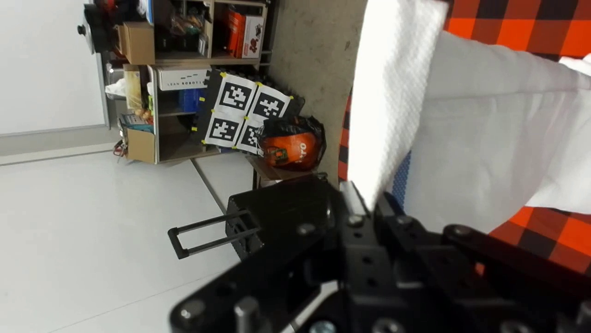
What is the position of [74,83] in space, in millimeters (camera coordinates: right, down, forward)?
(-1321, -499, 2032)

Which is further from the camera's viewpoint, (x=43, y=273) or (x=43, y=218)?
(x=43, y=218)

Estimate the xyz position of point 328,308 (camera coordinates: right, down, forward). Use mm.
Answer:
(9, 37, 90)

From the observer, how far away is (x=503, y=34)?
48.9 centimetres

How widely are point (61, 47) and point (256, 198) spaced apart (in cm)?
141.3

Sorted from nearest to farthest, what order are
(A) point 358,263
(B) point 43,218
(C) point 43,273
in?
(A) point 358,263, (C) point 43,273, (B) point 43,218

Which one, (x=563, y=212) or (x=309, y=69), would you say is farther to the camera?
(x=309, y=69)

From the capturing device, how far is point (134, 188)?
6.516 feet

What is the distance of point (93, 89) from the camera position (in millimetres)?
2098

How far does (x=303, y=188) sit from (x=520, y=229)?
1280mm

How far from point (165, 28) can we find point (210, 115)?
1.759 ft

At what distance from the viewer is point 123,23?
1.72m

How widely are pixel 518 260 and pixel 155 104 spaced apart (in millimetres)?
2080

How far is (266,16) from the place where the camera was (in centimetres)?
205.2

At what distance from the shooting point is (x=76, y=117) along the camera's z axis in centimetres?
213.4

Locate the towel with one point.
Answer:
(475, 125)

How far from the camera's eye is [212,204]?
198.7 cm

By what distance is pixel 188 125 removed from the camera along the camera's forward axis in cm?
221.7
